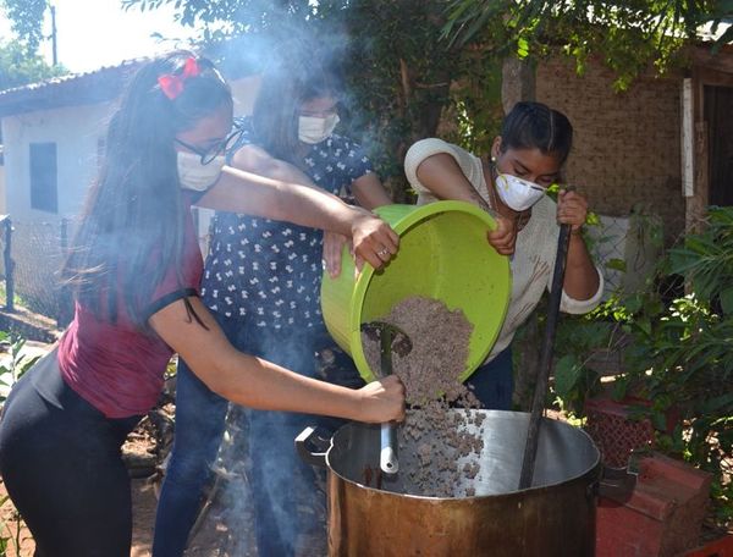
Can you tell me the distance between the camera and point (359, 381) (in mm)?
3182

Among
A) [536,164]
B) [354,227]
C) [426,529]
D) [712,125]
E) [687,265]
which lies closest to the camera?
[426,529]

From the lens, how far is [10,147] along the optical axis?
16.1 m

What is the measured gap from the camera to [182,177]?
224cm

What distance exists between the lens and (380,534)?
76.0 inches

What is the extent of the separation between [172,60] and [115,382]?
0.80 metres

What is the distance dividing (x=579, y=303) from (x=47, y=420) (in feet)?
5.52

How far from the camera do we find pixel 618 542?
349 centimetres

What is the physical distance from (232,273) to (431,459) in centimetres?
91

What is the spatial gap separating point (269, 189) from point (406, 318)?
0.59 m

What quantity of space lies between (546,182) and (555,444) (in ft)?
2.68

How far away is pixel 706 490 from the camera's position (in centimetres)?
354

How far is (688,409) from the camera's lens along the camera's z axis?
12.9 ft

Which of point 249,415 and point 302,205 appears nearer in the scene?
point 302,205

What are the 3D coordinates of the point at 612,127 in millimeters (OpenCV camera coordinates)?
(2785, -1707, 10000)

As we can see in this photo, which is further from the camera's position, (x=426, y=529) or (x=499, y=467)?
(x=499, y=467)

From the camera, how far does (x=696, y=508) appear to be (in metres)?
3.50

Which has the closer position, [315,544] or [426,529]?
[426,529]

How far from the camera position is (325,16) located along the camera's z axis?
5309mm

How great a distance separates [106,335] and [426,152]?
3.63 ft

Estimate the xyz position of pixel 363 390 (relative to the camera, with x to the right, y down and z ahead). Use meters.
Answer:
(-0.01, 0.26, 2.09)

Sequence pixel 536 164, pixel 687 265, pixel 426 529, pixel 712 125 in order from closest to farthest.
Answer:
pixel 426 529 → pixel 536 164 → pixel 687 265 → pixel 712 125

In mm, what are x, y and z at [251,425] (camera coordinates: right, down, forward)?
(-397, 506, 3037)
